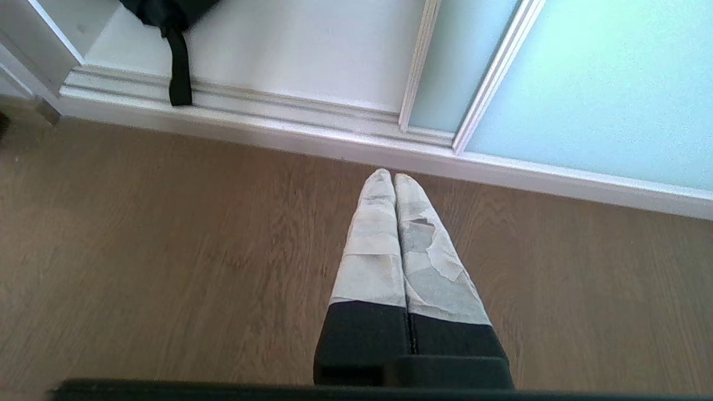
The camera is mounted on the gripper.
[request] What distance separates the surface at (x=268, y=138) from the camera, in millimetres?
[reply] 824 mm
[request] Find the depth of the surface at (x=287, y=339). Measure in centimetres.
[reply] 67.5 cm
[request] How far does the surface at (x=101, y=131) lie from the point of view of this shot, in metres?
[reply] 0.835 m
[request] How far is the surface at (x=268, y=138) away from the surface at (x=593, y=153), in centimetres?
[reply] 68.9 cm
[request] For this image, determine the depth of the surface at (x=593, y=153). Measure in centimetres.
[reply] 71.2 cm
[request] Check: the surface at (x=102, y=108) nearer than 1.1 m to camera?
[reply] yes
